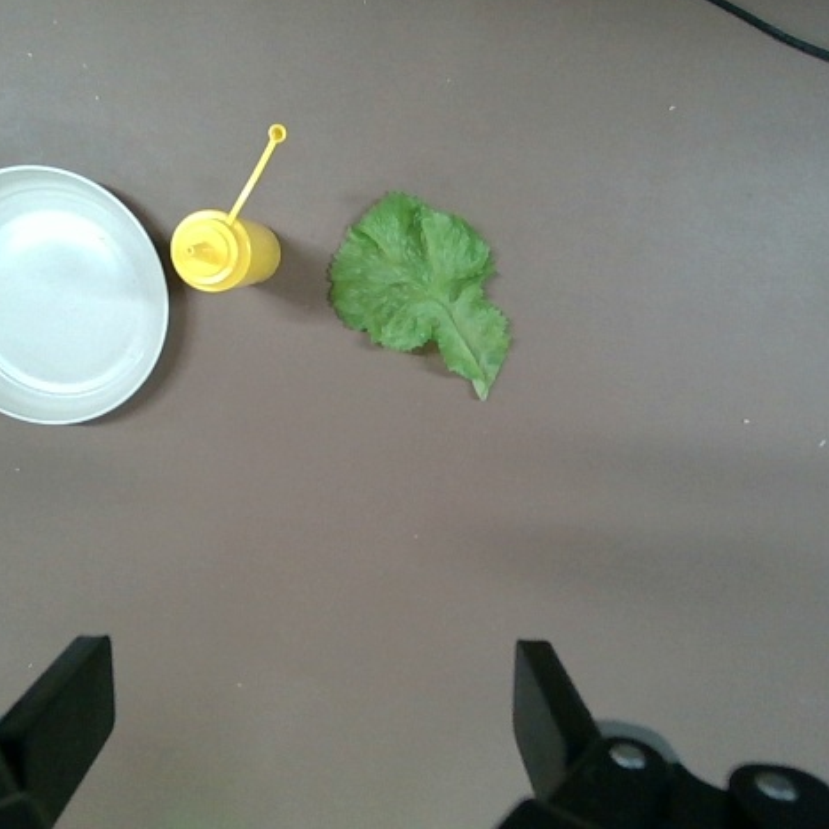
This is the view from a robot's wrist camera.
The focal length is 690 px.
Q1. Tapping the yellow squeeze bottle at (221, 251) on its left side as the camera sees it: will that move the yellow squeeze bottle at (221, 251) away from the green lettuce leaf?
[a] yes
[b] no
A1. [b] no

Q2. From the camera's view, to catch the green lettuce leaf before it topples sideways into the yellow squeeze bottle at (221, 251), put the support on its left or right side?
[a] right
[b] left
A2. [b] left

